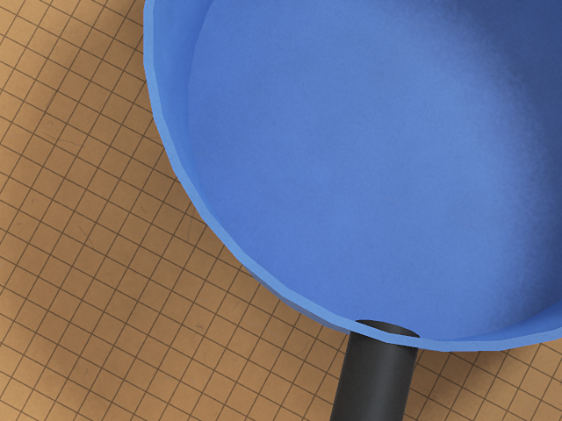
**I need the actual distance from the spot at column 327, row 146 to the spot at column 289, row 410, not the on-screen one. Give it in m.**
0.104

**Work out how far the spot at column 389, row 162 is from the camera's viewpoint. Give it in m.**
0.529

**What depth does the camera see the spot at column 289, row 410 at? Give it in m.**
0.522

